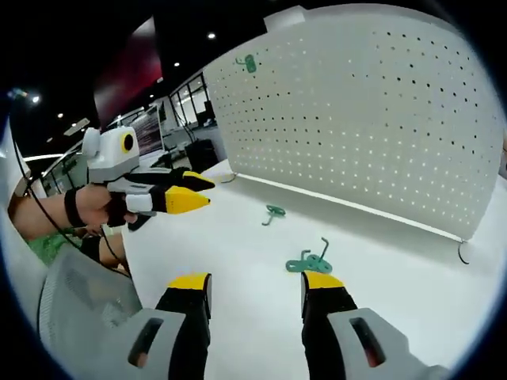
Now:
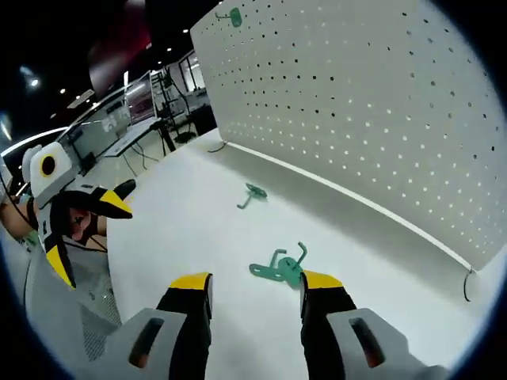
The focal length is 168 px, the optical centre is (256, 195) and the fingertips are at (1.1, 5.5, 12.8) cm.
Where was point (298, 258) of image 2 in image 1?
[321, 252]
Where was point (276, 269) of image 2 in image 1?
[307, 262]
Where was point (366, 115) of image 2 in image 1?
[355, 143]
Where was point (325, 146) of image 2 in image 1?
[326, 169]
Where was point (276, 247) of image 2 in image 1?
[302, 249]
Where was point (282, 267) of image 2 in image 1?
[311, 261]
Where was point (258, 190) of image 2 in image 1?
[278, 209]
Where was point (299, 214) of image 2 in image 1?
[315, 224]
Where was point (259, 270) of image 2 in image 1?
[294, 265]
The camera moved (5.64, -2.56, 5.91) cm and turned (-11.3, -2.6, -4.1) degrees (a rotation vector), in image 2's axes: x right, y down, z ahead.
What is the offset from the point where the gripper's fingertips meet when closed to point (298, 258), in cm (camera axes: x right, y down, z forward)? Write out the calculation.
Match in image 1: (321, 252)
Lens distortion: too large to triangulate
Depth ~ 19.4 cm
Right of the camera ~ 5.2 cm
Down from the camera ~ 7.8 cm
From the fingertips = (right, down, depth) - fingertips = (5.2, 7.8, 19.4) - (1.1, 5.5, 12.8) = (4.1, 2.3, 6.6) cm
Between the fingers? no
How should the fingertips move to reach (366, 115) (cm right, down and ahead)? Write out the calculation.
Match in image 1: (355, 143)
Lens distortion: too large to triangulate
Depth ~ 15.4 cm
Right of the camera ~ 13.4 cm
Down from the camera ~ -9.7 cm
From the fingertips = (right, down, depth) - fingertips = (13.4, -9.7, 15.4) - (1.1, 5.5, 12.8) = (12.3, -15.2, 2.6) cm
Between the fingers? no
